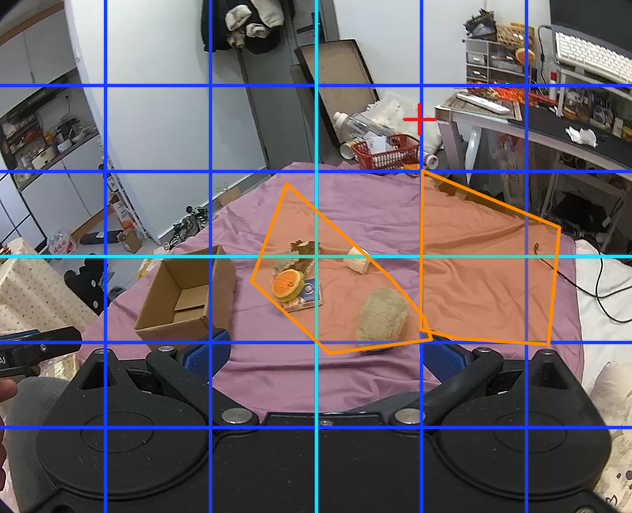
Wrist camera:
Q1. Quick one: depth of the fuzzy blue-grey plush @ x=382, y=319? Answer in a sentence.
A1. In camera coordinates, the fuzzy blue-grey plush @ x=382, y=319 has a depth of 39.7 centimeters.

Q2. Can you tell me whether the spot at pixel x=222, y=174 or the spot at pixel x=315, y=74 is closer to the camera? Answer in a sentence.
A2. Between the spot at pixel x=222, y=174 and the spot at pixel x=315, y=74, the one closer to the camera is the spot at pixel x=315, y=74.

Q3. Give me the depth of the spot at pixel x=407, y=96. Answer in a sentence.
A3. Seen from the camera, the spot at pixel x=407, y=96 lies at a depth of 104.9 centimeters.

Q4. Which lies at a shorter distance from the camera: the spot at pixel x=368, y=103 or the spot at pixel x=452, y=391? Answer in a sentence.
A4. Of the spot at pixel x=368, y=103 and the spot at pixel x=452, y=391, nearest the camera position is the spot at pixel x=452, y=391.

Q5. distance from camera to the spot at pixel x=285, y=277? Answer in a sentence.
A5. The image puts the spot at pixel x=285, y=277 at a depth of 50.5 centimeters.

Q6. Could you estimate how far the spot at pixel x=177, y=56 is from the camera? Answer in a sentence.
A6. The camera is separated from the spot at pixel x=177, y=56 by 115.2 centimeters.

